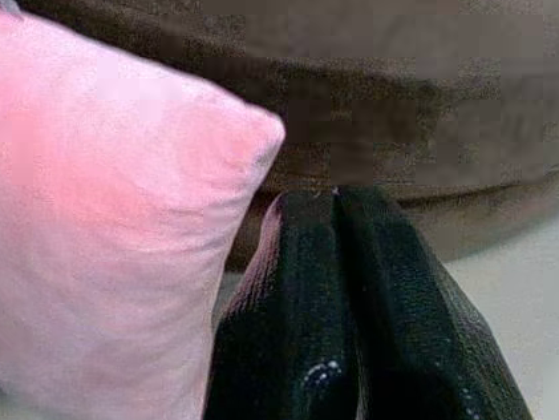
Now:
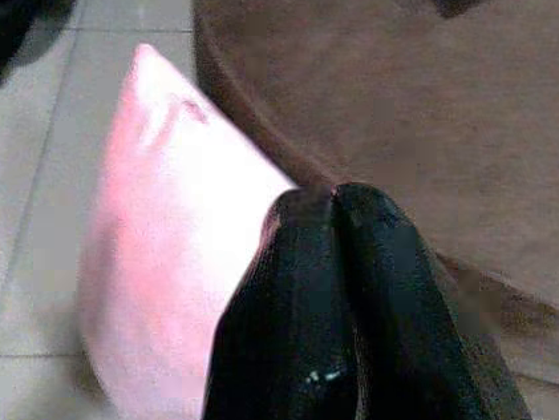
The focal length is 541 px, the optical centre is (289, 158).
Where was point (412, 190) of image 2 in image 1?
[266, 9]
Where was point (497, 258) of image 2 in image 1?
[368, 48]
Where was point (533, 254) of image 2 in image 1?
[398, 32]
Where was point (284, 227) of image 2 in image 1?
on the gripper
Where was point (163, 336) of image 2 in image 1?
[47, 256]
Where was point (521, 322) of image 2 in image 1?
[409, 117]
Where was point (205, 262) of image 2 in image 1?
[66, 148]
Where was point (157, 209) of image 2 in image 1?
out of view
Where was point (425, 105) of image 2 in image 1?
out of view
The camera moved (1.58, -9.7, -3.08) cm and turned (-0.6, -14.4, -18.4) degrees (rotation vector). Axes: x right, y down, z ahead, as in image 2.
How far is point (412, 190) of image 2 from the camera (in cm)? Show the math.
In image 1: (266, 9)
Lens distortion: small
Without the rotation = (266, 9) rotated by (0.6, 14.4, 18.4) degrees = (453, 21)
Disparity in y = 21 − 190 = -169 px
Pixels from centre = 21 − 158 = -137 px
Depth = (focal length × move down − pixels from centre × move ahead) ÷ disparity = (541 × (-9.7) − (-137) × (-3.08)) ÷ (-169) = (-5247.7 − 421.96) ÷ (-169) = -5669.66 ÷ (-169) = 33.5 cm
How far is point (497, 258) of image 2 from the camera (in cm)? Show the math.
In image 1: (368, 48)
Lens distortion: small
Without the rotation = (368, 48) rotated by (0.6, 14.4, 18.4) degrees = (549, 89)
Disparity in y = 89 − 258 = -169 px
Pixels from centre = 89 − 158 = -69 px
Depth = (focal length × move down − pixels from centre × move ahead) ÷ disparity = (541 × (-9.7) − (-69) × (-3.08)) ÷ (-169) = (-5247.7 − 212.52) ÷ (-169) = -5460.22 ÷ (-169) = 32.3 cm
